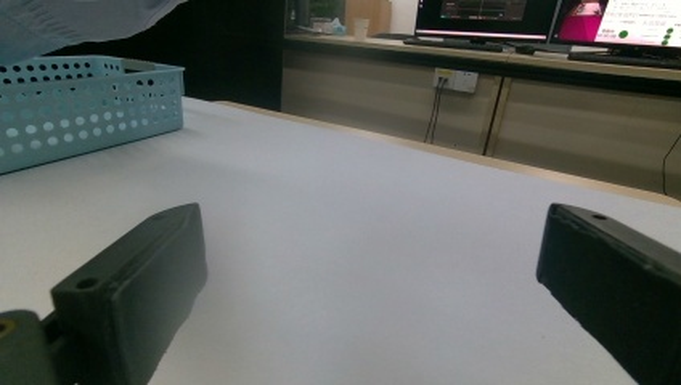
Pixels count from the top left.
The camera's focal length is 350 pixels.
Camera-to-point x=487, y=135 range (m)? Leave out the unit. 1.4
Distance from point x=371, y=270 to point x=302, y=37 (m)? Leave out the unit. 1.5
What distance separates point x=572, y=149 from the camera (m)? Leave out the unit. 1.3
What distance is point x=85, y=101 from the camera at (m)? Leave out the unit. 0.4
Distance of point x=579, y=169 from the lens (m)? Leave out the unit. 1.3
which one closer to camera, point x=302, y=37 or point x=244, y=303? point x=244, y=303
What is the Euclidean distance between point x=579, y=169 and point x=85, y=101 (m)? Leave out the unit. 1.5
